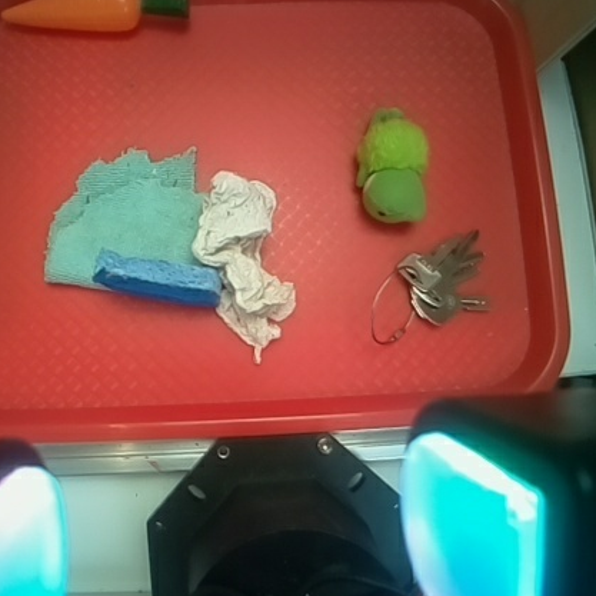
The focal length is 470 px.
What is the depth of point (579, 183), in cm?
30.8
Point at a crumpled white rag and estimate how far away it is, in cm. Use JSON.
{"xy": [240, 253], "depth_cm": 27.5}
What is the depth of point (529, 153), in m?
0.29
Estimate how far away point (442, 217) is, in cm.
30.0
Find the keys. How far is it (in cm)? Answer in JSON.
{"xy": [442, 285], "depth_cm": 29.1}
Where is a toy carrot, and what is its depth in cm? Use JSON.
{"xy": [89, 7], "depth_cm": 29.7}
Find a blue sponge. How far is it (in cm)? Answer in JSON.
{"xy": [157, 279], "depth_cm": 26.4}
